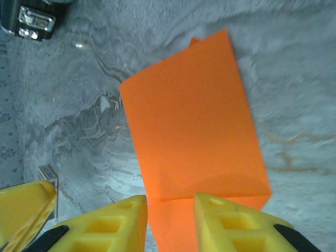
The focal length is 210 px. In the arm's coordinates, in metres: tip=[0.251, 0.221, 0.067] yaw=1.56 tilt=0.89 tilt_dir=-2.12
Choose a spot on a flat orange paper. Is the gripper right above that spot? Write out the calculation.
Flat orange paper: pixel (191, 115)
Spot straight below the gripper: (229, 179)
Gap right in the image ~ -0.027 m
Gap up in the image ~ 0.041 m
Image right, in the arm's axes = (cos(yaw), sin(yaw)) = (cos(1.56), sin(1.56)) = (0.011, 1.000)
Image up, in the arm's axes = (-sin(yaw), cos(yaw)) = (-1.000, 0.011)
Move = gap right * image right + gap up * image up = -0.027 * (0.011, 1.000) + 0.041 * (-1.000, 0.011) = (-0.041, -0.027) m
Goal = tip + move = (0.251, 0.221) + (-0.041, -0.027) = (0.210, 0.194) m
Distance to move = sqrt((-0.041)**2 + (-0.027)**2) = 0.049 m
Lined up (within 0.02 m)? 0.049 >= 0.02, so no
